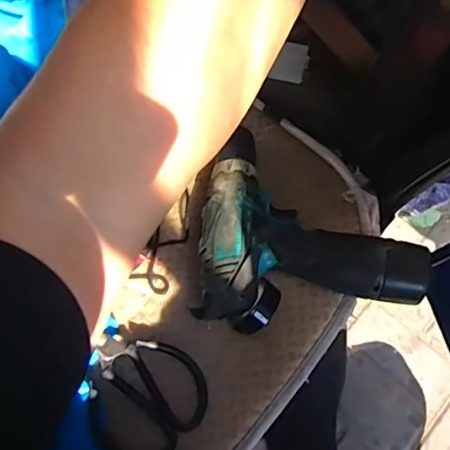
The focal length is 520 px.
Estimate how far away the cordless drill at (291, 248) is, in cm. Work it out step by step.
Edges: (197, 253), (430, 253)
True span ≈ 20.9 cm
Span in pixels = 430 - 197 = 233 px
Distance = focal length * true span / span in pixels = 520 * 20.9 / 233 = 46.6 cm
